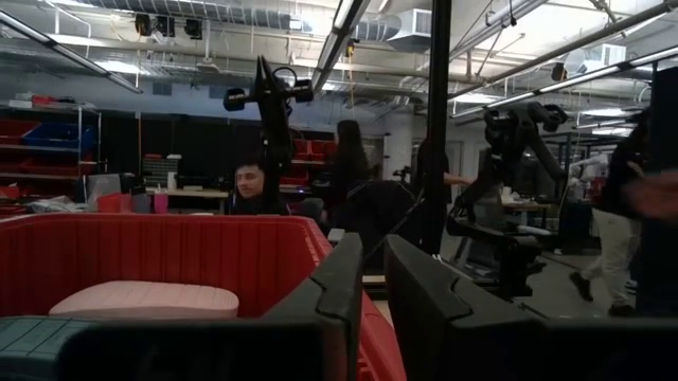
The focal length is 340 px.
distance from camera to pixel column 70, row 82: 4629 mm
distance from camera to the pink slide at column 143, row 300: 510 mm
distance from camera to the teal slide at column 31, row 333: 376 mm
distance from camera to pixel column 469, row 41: 4062 mm
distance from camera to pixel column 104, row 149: 4477 mm
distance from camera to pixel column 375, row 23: 3918 mm
